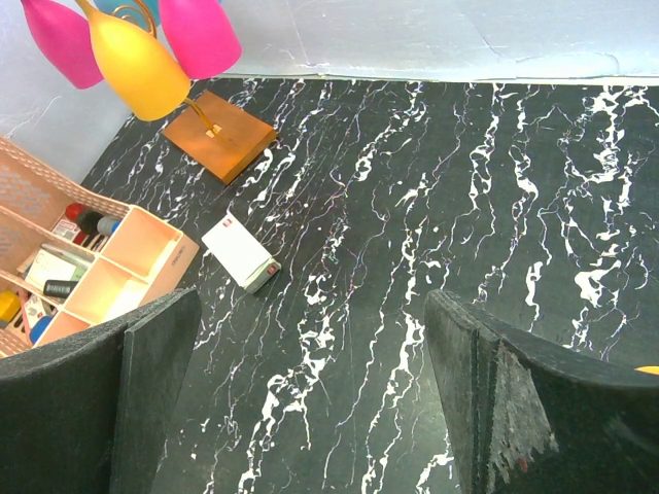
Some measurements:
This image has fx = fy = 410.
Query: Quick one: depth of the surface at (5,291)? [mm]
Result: 659
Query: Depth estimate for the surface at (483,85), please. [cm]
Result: 58.5
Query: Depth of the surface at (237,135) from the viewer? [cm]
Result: 67.3
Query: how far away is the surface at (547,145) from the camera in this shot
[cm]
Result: 50.6
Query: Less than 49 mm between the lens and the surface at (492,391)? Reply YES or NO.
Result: NO
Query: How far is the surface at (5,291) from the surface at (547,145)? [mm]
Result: 846
